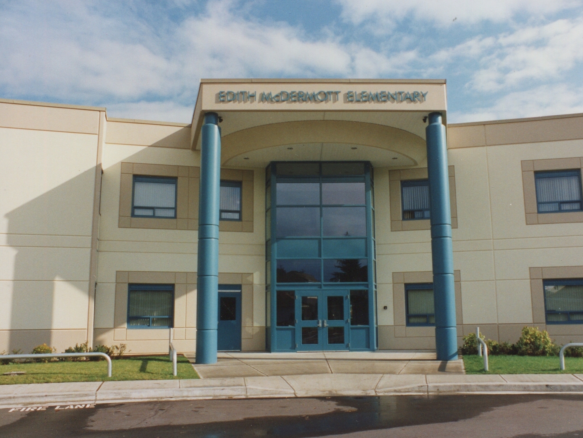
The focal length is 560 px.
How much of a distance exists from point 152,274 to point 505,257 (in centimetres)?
1195

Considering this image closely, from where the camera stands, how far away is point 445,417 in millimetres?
9318

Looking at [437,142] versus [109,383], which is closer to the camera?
[109,383]

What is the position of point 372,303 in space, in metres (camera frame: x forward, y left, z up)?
(18.70, -2.75, -2.85)

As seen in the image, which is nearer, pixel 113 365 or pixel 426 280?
pixel 113 365

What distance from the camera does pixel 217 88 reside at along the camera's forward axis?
636 inches

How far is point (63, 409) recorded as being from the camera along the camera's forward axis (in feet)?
34.3

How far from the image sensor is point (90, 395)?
11.2 m

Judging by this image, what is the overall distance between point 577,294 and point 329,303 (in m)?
8.22

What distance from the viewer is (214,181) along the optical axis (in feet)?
52.2

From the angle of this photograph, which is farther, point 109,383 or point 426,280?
point 426,280

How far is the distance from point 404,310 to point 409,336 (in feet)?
2.91

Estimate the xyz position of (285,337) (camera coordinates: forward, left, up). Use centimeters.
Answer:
(1836, 21, -391)

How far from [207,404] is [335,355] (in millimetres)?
7062

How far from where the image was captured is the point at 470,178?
63.5 feet

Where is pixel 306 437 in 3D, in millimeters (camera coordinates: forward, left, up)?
(8138, -220, -3191)

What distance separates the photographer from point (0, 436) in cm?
837

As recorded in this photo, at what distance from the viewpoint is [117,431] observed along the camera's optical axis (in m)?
8.65

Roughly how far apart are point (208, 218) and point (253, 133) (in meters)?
3.74

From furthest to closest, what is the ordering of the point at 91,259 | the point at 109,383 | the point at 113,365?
the point at 91,259
the point at 113,365
the point at 109,383

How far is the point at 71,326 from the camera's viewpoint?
1725 cm

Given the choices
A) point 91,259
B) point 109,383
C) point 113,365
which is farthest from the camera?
point 91,259

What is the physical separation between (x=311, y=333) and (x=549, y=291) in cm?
809
